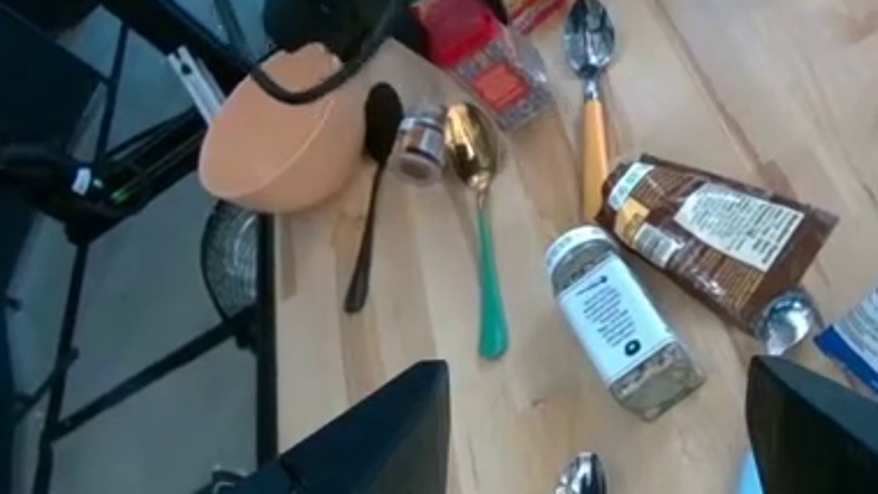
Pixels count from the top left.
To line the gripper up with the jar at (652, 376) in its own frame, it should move 4.3 centimeters right and 12.5 centimeters down.
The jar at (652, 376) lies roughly 27.1 centimeters from the fingertips.
